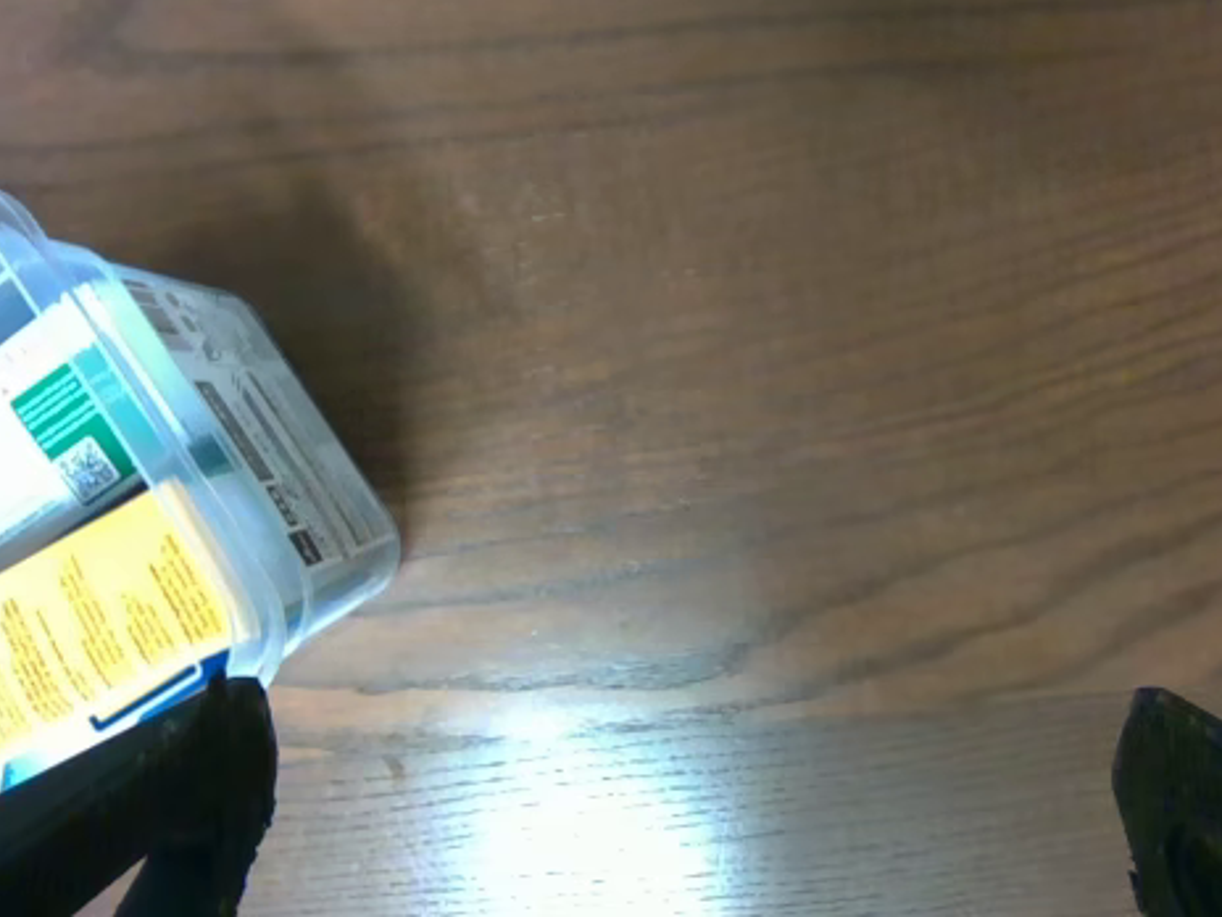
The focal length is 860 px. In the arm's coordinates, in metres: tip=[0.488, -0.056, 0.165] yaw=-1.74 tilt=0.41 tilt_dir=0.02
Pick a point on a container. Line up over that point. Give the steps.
Container: pixel (77, 378)
Going straight down, the gripper lands at: (741, 539)
Offset right in the picture: about -0.150 m
Offset up in the picture: about 0.046 m
Picture right, in the arm's axes = (cos(yaw), sin(yaw)) = (cos(-1.74), sin(-1.74)) = (-0.168, -0.986)
Picture up, in the arm's axes = (-sin(yaw), cos(yaw)) = (0.986, -0.168)
Move = offset right * picture right + offset up * picture up = -0.150 * (-0.168, -0.986) + 0.046 * (0.986, -0.168) = (0.071, 0.140) m
Goal = tip + move = (0.488, -0.056) + (0.071, 0.140) = (0.559, 0.084) m
Length of the move = sqrt(0.071^2 + 0.140^2) = 0.157 m
Lined up to begin with (within 0.02 m)? 0.157 >= 0.02, so no
